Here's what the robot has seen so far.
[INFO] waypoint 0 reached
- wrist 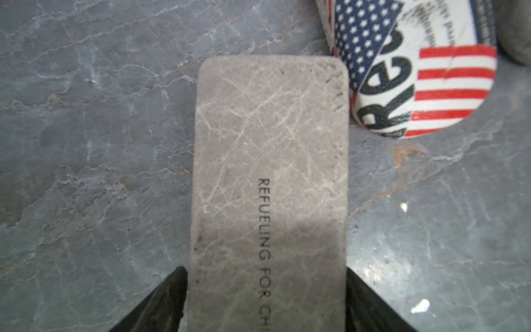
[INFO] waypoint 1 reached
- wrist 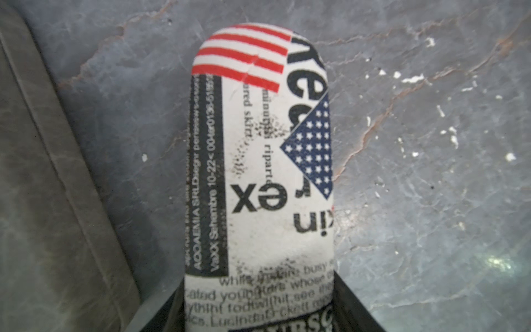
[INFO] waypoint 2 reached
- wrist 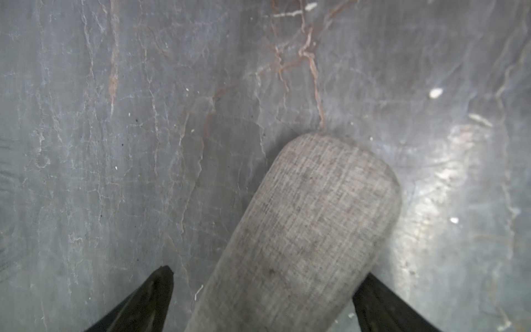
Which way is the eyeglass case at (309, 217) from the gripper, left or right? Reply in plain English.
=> right
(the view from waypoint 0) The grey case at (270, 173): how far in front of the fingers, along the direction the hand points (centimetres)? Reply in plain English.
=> Estimated 0.6 cm.
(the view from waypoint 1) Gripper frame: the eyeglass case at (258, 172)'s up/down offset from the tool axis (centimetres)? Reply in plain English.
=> Looks like 5.5 cm up.
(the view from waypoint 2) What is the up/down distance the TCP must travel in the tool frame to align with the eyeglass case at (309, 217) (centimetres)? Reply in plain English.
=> Moving 3.1 cm up aligns it.
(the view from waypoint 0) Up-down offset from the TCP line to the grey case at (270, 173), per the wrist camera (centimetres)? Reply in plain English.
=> Offset is 5.1 cm up.
